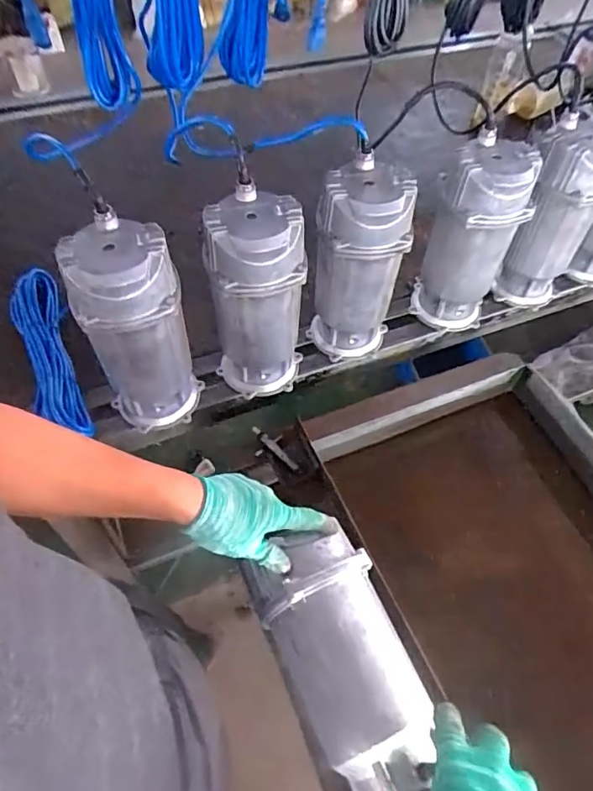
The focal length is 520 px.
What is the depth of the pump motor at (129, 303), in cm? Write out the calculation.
Opposite edges: (95, 208), (169, 426)
Real size ~ 31.5 cm
Size in pixels = sqrt((169 - 95)**2 + (426 - 208)**2) = 230 px
Depth = focal length * real size / size in pixels = 520 * 31.5 / 230 = 71.2 cm
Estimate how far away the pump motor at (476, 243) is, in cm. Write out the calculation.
Opposite edges: (495, 130), (446, 330)
Real size ~ 33.9 cm
Size in pixels = sqrt((495 - 446)**2 + (330 - 130)**2) = 206 px
Depth = focal length * real size / size in pixels = 520 * 33.9 / 206 = 85.6 cm
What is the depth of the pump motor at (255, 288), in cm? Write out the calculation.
Opposite edges: (250, 181), (266, 396)
Real size ~ 31.6 cm
Size in pixels = sqrt((266 - 250)**2 + (396 - 181)**2) = 216 px
Depth = focal length * real size / size in pixels = 520 * 31.6 / 216 = 76.1 cm
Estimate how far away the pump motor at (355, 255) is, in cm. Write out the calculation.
Opposite edges: (371, 153), (351, 359)
Real size ~ 31.8 cm
Size in pixels = sqrt((371 - 351)**2 + (359 - 153)**2) = 207 px
Depth = focal length * real size / size in pixels = 520 * 31.8 / 207 = 79.9 cm
